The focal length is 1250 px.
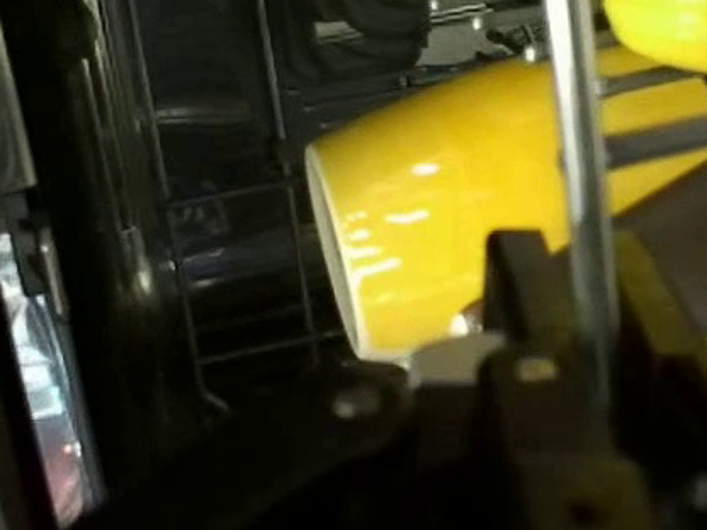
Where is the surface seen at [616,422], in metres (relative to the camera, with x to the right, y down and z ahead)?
(0.031, 0.018, 0.147)

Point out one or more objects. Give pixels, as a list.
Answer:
- yellow cup [434, 221]

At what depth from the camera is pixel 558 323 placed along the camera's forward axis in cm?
14.1

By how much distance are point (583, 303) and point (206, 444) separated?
0.053 m

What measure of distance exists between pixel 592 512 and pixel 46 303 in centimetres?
20.8

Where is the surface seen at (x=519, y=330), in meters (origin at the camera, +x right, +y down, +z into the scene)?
(0.019, 0.007, 0.143)

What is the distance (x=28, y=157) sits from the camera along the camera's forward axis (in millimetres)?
283

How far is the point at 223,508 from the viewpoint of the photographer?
0.339 feet

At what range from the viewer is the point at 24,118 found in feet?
0.923

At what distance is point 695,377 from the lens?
129 mm

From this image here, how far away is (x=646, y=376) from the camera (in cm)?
14.1

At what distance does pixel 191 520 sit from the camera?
102 mm

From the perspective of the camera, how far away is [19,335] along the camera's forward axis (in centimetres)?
27.5
